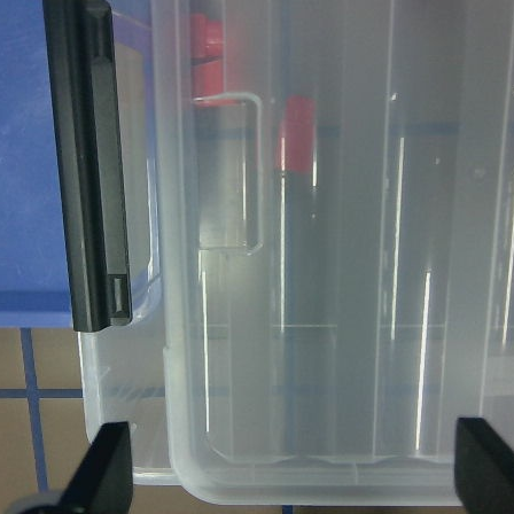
Are the gripper fingertips closer than 0.1 m to the latch bar? Nope
